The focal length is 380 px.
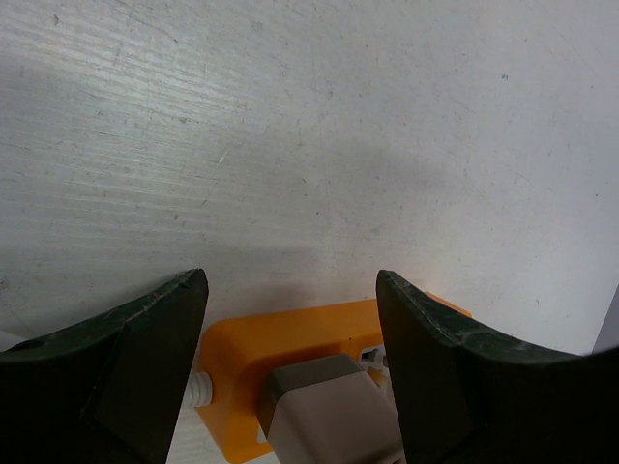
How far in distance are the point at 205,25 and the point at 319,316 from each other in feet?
0.425

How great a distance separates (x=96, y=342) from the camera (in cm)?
7.6

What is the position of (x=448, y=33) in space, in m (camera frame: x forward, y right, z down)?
(0.193, 0.075, -0.104)

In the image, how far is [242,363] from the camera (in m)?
0.136

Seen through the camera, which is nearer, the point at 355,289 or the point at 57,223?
the point at 57,223

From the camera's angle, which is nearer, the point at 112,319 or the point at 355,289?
the point at 112,319

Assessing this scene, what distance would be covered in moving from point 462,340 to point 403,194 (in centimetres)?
13.7

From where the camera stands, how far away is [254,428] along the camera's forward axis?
0.145 metres

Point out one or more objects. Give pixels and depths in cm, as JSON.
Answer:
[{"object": "beige plug", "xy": [329, 410], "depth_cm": 12.3}]

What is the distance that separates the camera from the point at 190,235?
14.4 cm

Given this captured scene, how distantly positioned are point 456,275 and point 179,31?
0.731ft

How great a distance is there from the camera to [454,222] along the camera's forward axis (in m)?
0.242

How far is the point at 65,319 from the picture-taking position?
5.02 inches

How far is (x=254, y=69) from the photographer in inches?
5.54

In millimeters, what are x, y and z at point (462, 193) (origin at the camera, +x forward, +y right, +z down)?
(239, 102, -26)

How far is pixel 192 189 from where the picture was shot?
140 mm

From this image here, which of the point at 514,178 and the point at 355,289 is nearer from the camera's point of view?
the point at 355,289

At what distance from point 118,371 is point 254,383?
0.212 feet
